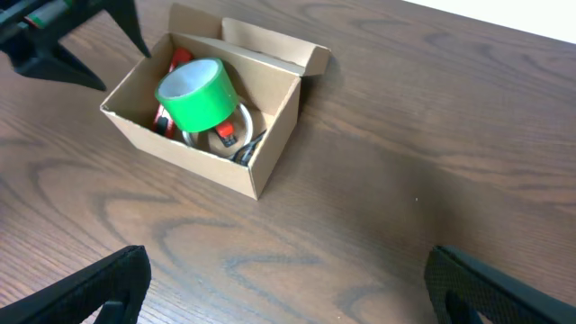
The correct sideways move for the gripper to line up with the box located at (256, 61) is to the left.
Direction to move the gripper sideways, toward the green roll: left.
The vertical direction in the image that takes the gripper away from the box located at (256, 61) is down.
